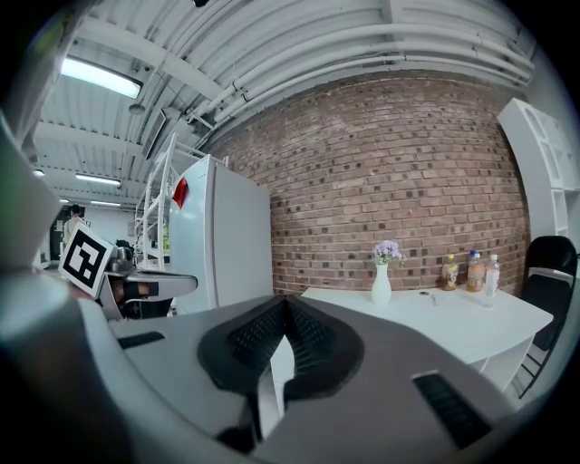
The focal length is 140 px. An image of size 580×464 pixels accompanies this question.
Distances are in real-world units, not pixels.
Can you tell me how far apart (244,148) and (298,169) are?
76.9 centimetres

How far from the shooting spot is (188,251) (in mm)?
612

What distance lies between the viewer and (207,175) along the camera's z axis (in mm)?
564

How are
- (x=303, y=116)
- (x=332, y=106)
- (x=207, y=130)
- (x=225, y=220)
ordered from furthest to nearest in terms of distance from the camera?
1. (x=207, y=130)
2. (x=303, y=116)
3. (x=332, y=106)
4. (x=225, y=220)

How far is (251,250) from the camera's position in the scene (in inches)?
32.49

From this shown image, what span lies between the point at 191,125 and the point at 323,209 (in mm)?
2007

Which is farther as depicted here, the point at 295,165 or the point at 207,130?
the point at 207,130

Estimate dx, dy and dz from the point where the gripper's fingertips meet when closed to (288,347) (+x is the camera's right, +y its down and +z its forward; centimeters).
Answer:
(0.9, 33.9, 26.4)

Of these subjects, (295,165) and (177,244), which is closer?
(177,244)

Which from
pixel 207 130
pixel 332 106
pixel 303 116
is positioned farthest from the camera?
pixel 207 130

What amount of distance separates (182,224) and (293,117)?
126.4 centimetres

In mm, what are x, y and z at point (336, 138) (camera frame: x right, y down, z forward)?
(361, -675, 884)

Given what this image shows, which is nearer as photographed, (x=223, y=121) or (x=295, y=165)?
(x=295, y=165)

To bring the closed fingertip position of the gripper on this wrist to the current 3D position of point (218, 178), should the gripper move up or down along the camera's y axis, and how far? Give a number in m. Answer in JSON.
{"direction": "up", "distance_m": 0.305}

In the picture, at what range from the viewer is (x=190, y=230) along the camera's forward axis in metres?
0.602

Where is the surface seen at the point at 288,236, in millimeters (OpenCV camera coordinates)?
(4, 62, 1036)

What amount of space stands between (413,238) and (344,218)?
17.56 inches

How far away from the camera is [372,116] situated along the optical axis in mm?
756

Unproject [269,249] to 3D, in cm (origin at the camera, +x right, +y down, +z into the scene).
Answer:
(-13.8, 15.5, 100.9)

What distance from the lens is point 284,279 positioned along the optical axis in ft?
3.406

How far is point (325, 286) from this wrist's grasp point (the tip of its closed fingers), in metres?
0.892

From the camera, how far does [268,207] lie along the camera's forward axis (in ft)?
3.424

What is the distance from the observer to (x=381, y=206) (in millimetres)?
744

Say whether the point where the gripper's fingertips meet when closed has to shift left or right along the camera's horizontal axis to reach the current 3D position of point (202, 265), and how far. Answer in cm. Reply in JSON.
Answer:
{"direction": "left", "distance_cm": 37.4}

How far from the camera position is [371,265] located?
0.760m

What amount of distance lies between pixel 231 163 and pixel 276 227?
981mm

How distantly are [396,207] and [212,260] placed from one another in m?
1.044
